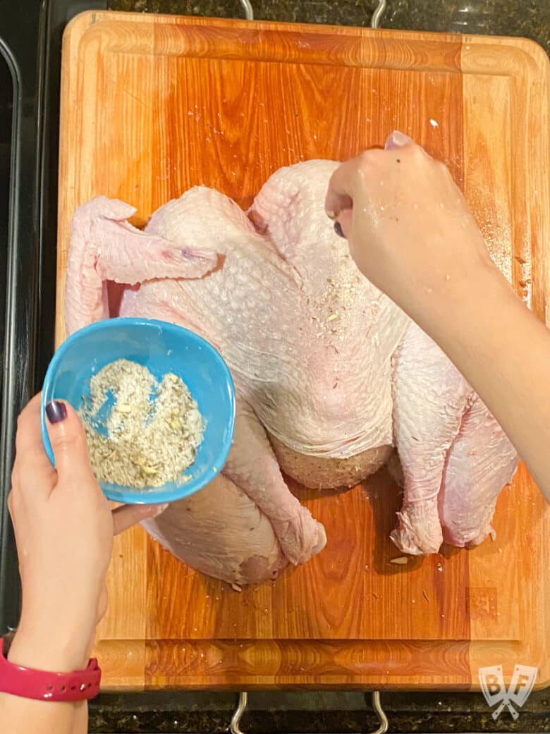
### Would you say the raw whole turkey at <293, 374> sits under 100 cm away from the camera?
1) No 2) Yes
2

### How far is the blue ceramic bowl at <159, 361> from me, looking through this camera?
1) 138.2 cm 2) 76.7 cm 3) 42.6 cm 4) 249.0 cm
2

### distance from camera to the spot at pixel <115, 296>?
1) 121.1 cm 2) 174.4 cm 3) 58.3 cm 4) 84.0 cm
4

### Estimate the distance that separates the blue ceramic bowl at <159, 361> and the raw whole turkey at <293, 374>.
1) 6.2 cm 2) 10.1 cm
2

